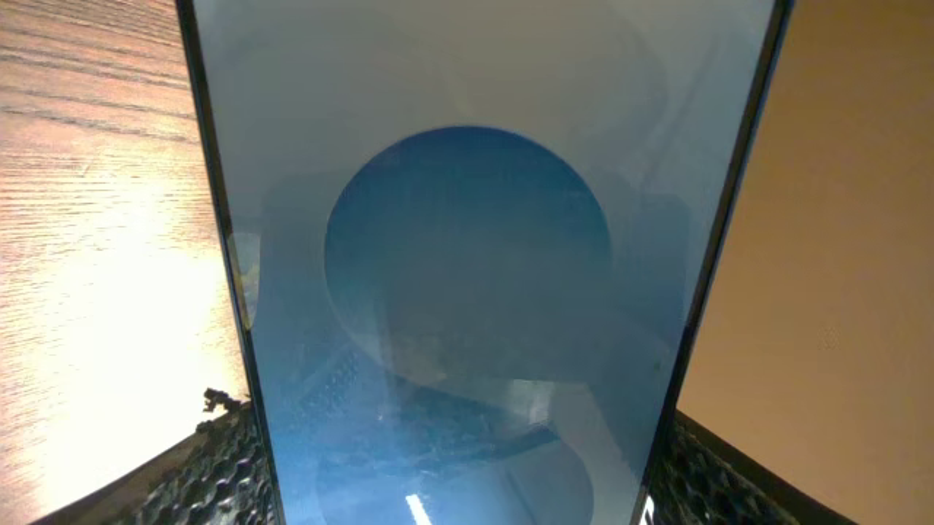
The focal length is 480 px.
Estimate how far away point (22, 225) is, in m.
0.165
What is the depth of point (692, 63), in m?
0.065
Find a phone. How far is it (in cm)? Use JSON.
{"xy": [475, 152], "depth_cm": 6.9}
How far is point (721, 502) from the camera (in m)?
0.074
